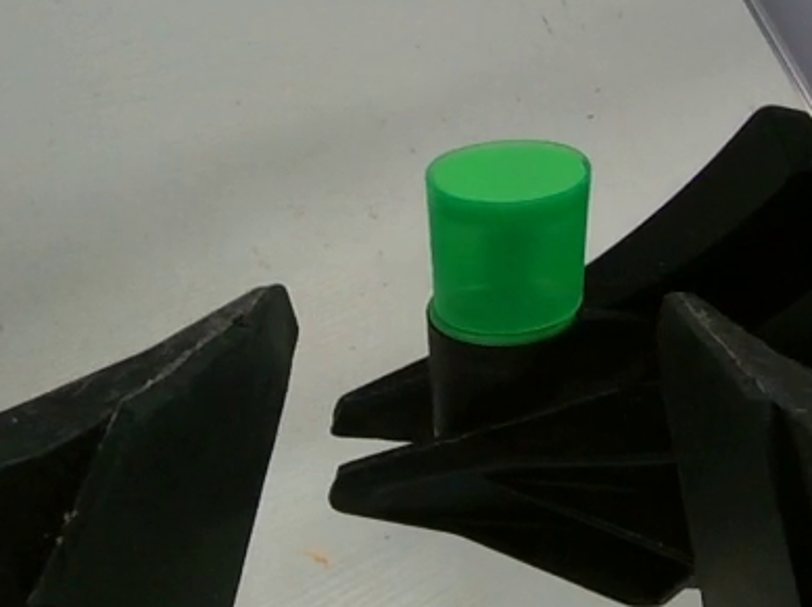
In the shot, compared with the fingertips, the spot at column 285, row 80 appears higher.
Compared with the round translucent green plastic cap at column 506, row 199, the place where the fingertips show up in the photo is lower.
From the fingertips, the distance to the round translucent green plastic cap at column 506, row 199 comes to 3.2 centimeters.
